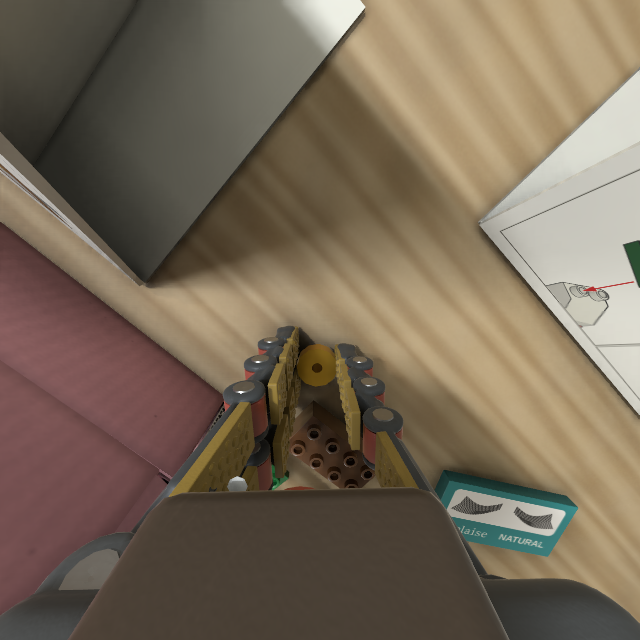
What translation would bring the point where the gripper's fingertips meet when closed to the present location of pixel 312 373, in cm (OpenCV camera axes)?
(-0.3, 0.4, 1.1)

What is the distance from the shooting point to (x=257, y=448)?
0.107 metres

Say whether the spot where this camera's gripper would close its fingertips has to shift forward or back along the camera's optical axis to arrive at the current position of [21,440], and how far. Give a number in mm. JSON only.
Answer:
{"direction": "back", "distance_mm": 70}

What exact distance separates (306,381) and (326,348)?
2.5 cm

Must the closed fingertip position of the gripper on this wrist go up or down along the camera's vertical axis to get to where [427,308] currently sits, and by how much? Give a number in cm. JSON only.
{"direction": "up", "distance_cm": 3.8}

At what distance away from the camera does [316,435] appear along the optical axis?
18.1cm

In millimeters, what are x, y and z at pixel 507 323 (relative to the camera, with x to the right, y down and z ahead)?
(124, 2, 184)

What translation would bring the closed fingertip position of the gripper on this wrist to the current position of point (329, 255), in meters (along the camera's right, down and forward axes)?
(0.008, -0.070, 0.005)

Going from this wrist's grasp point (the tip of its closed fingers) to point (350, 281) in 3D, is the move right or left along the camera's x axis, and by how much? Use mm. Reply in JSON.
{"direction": "right", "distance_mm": 21}

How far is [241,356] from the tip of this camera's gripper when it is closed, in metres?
0.056

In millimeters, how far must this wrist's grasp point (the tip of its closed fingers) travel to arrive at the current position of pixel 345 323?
37

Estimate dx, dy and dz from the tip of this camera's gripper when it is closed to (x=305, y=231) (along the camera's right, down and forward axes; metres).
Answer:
(-0.007, -0.084, 0.002)

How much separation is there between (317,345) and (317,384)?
0.025m

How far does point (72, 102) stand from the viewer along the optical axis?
14.7 cm

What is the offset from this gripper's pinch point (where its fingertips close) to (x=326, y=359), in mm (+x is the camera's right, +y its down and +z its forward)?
(6, -5, 8)

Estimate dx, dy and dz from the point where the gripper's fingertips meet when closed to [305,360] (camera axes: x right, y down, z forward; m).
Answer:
(-0.007, -0.005, 0.008)

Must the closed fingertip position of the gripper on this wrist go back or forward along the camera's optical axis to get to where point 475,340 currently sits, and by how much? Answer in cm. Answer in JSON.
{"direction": "forward", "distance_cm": 2.1}

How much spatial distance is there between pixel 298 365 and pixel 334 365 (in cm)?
2.3

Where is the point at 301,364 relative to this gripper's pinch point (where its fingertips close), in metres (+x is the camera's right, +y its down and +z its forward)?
(-0.010, -0.002, 0.009)

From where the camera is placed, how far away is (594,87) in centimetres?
15.0
